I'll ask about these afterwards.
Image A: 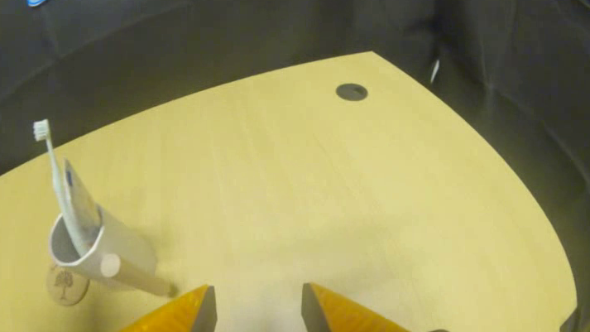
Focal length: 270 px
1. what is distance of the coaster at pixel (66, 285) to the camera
22.0 cm, roughly.
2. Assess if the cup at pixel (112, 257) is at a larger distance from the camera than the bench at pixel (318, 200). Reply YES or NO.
NO
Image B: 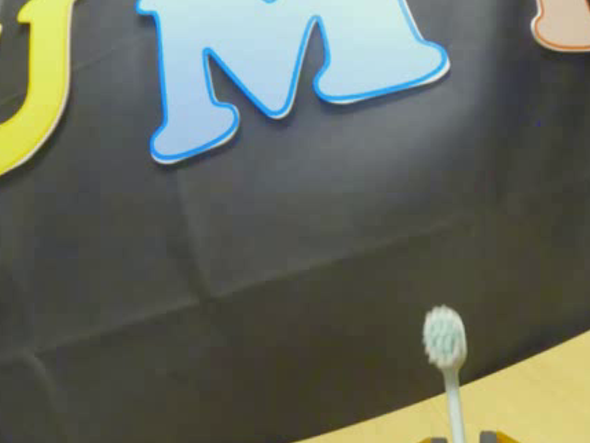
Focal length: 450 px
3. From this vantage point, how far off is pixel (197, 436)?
Maybe 46.0 cm.
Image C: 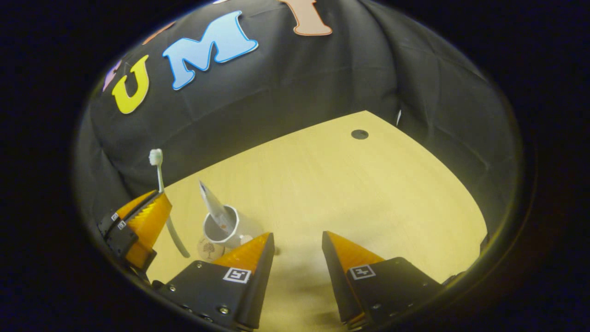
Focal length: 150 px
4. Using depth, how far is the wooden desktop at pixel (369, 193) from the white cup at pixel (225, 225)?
~29.2 cm
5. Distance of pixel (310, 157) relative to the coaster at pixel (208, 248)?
Close to 39.2 cm.
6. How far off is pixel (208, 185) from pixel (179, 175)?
~26.6 cm
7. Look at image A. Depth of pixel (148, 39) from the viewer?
About 39.1 cm from the camera.
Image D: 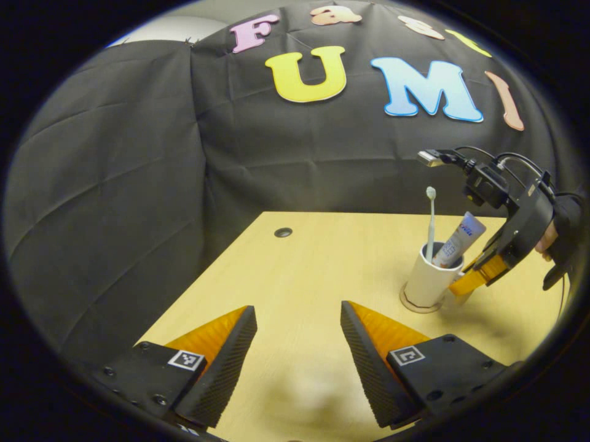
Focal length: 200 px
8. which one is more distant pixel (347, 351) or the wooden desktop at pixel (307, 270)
I think the wooden desktop at pixel (307, 270).
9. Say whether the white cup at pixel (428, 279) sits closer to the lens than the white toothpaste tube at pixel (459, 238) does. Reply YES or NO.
NO
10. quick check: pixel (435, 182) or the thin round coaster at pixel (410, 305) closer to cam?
The closer one is the thin round coaster at pixel (410, 305).
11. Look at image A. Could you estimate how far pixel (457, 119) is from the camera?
Roughly 38.5 cm from the viewpoint.
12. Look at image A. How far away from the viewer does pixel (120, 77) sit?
Depth: 42.2 cm.
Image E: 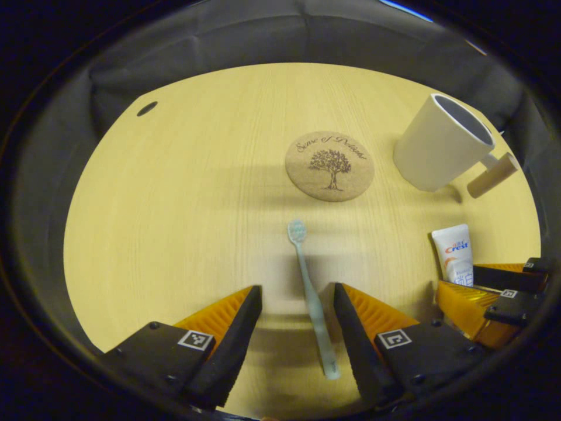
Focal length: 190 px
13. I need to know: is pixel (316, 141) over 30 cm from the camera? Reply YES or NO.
NO
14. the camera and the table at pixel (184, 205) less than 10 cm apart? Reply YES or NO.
NO
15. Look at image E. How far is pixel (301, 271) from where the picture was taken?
It's about 14.5 cm away.
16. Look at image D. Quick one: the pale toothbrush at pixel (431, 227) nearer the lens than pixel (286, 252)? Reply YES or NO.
YES
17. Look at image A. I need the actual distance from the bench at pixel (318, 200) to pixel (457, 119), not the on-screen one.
Looks like 29.3 cm.
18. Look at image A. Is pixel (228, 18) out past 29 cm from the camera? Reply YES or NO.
YES
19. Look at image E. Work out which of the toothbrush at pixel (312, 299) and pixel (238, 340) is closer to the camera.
Looks like pixel (238, 340).
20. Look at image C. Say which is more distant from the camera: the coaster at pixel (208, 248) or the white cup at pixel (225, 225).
The coaster is deeper.
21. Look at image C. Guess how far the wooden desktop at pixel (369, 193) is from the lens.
The depth is 28.8 cm.
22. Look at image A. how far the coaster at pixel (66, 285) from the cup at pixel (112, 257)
Best guess: 19.8 cm.
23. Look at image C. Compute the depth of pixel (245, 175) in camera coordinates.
The camera is 42.7 cm from pixel (245, 175).
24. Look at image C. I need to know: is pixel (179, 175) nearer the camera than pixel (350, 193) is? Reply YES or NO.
NO
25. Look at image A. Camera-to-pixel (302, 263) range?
Depth: 25.7 cm.
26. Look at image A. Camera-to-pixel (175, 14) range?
37.7 cm, roughly.
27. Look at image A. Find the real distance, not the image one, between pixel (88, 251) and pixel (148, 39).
Somewhere around 43.6 cm.
